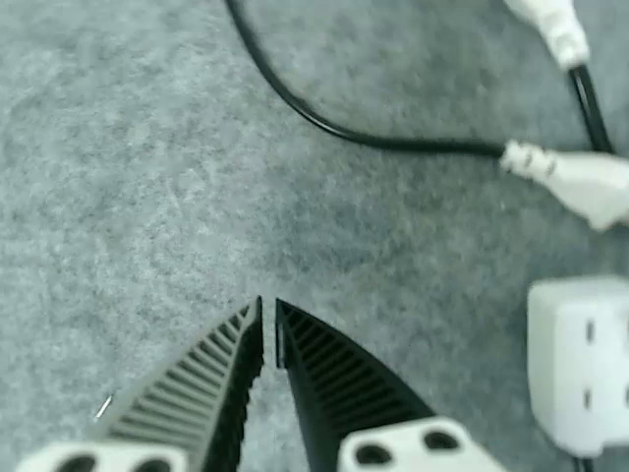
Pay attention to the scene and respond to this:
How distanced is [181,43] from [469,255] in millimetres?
94

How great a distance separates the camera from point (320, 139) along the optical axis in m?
0.117

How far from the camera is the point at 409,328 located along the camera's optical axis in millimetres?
132

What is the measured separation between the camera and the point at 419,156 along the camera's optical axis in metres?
0.118

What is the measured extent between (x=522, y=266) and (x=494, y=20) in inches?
2.57

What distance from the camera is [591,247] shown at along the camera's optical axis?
0.124 metres

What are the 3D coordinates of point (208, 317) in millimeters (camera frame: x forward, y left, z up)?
(132, 29, -25)

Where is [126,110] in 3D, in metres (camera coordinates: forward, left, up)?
(0.117, 0.047, 0.031)

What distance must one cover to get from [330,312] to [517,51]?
0.084 metres

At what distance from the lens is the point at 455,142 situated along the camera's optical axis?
0.117 m

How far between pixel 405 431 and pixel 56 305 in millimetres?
109

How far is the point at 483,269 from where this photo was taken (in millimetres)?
127

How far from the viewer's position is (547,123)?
11.5 cm

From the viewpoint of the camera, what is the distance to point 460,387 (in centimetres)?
13.7
